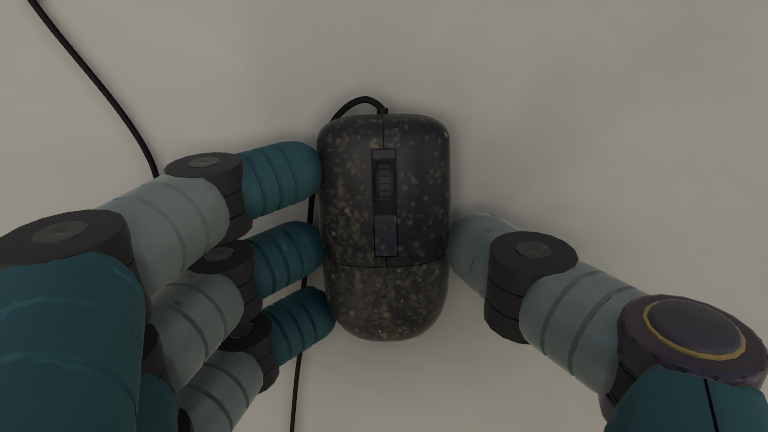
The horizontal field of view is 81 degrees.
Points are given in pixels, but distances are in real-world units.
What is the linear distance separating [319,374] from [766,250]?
0.251m

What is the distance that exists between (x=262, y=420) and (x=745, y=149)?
302 millimetres

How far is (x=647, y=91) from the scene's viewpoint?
7.73 inches

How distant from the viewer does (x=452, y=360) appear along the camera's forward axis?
263 millimetres

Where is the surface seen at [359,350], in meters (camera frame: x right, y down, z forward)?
(-0.014, 0.078, 0.259)

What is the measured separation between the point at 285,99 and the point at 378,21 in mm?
51

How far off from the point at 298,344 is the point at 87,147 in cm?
13.1

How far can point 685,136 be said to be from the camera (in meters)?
0.205

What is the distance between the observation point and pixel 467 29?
184 mm

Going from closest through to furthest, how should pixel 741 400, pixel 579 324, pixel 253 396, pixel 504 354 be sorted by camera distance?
pixel 741 400
pixel 579 324
pixel 253 396
pixel 504 354

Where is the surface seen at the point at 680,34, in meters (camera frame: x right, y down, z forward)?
(0.123, -0.075, 0.186)

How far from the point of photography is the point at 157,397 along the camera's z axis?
0.381 feet

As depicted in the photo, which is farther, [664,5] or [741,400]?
[664,5]

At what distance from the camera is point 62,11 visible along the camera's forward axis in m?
0.179

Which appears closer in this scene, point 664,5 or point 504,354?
point 664,5

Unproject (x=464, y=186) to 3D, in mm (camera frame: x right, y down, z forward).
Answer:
(39, -14, 215)

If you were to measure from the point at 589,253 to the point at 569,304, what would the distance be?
0.104m

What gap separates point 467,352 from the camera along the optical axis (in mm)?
261

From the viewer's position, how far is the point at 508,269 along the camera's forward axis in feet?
0.510

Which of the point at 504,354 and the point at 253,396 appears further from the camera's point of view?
the point at 504,354

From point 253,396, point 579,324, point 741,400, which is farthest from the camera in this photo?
point 253,396

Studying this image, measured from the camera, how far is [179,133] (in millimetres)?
202

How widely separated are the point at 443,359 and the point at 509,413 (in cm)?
6.4
